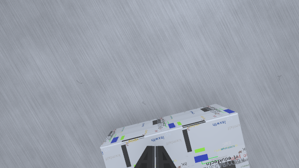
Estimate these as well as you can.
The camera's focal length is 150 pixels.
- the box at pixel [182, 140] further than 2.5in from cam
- yes
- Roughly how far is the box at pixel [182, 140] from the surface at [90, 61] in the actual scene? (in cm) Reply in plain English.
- The segment joining the box at pixel [182, 140] and the surface at [90, 61] has a length of 12.3cm.
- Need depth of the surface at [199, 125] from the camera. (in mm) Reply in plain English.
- The distance between the lens and the surface at [199, 125] is 122mm.
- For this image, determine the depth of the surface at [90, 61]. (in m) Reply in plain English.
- Along the camera's viewing axis, the surface at [90, 61] is 0.159m out.
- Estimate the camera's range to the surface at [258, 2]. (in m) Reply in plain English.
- In camera coordinates, the surface at [258, 2] has a depth of 0.156m.
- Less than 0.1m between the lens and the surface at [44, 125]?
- no
